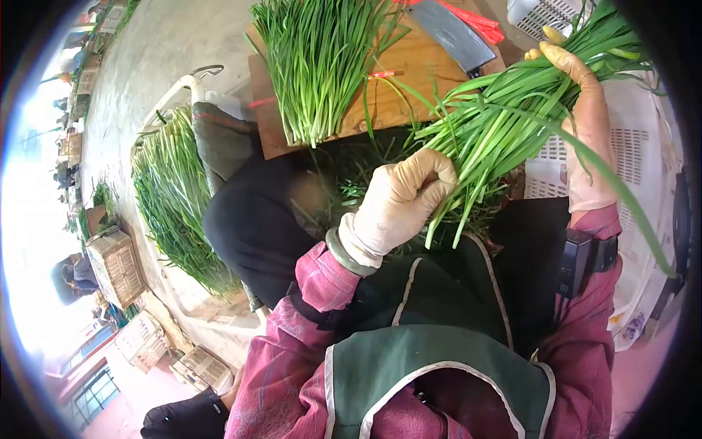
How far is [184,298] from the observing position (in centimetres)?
66.0

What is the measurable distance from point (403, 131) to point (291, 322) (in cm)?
46.1

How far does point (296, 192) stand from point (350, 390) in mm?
498

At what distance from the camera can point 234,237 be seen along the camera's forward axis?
0.285 metres

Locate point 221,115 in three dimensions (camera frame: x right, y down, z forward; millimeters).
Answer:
(-295, -252, 413)

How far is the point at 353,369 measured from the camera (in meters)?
0.168

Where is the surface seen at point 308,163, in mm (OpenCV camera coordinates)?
(-108, -161, 567)

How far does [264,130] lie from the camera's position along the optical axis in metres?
0.478

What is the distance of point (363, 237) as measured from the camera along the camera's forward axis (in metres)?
0.224

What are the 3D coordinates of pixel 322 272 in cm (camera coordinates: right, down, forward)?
(-3.0, 5.2, 24.2)

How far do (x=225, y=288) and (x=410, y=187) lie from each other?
756 mm

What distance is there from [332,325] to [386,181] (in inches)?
7.21

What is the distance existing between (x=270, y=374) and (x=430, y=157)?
0.284 m

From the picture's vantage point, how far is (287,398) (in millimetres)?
171

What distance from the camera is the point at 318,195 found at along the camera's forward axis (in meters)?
0.592

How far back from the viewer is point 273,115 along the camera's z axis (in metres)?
0.465

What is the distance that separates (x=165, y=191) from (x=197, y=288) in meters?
0.420

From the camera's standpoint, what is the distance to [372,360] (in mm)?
171
